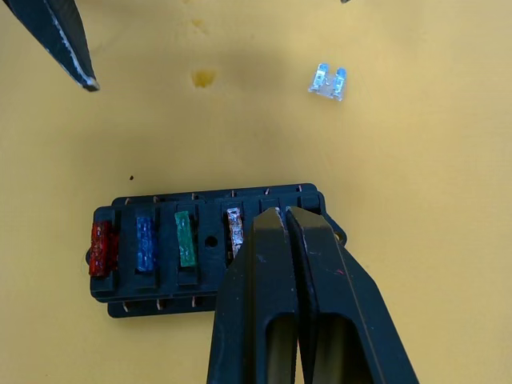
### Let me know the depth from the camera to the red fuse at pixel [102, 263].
That's 11.1 cm.

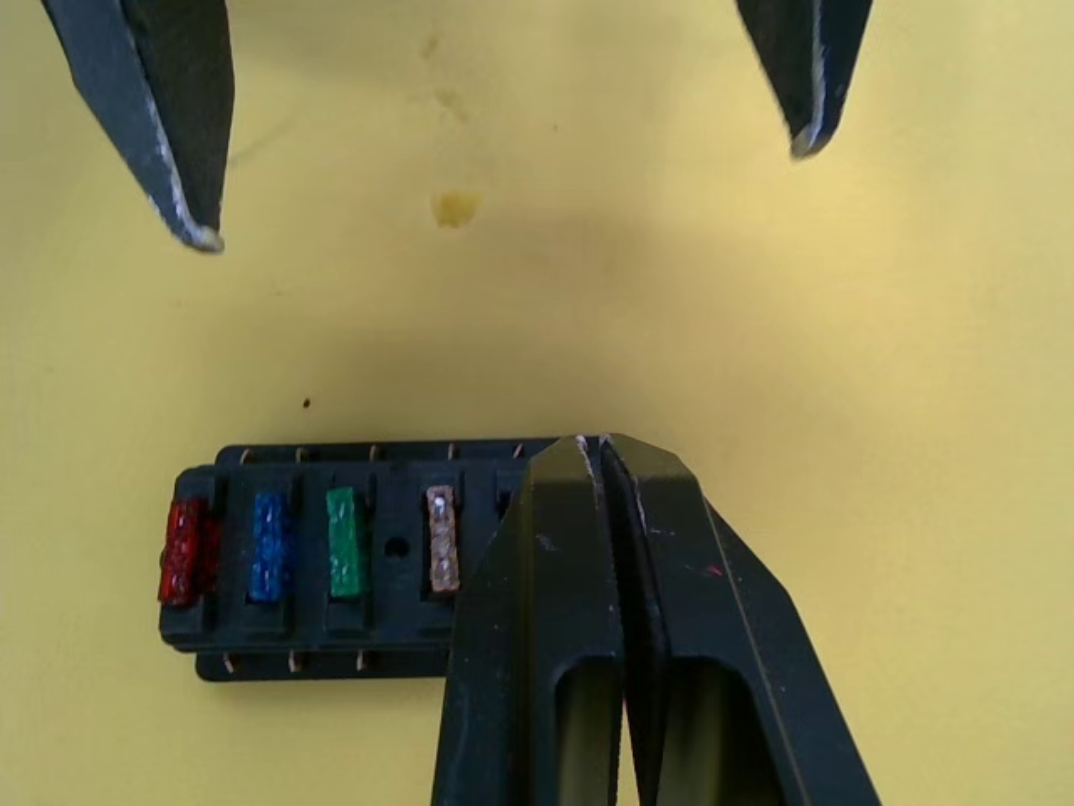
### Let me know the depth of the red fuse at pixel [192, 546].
That's 12.9 cm.

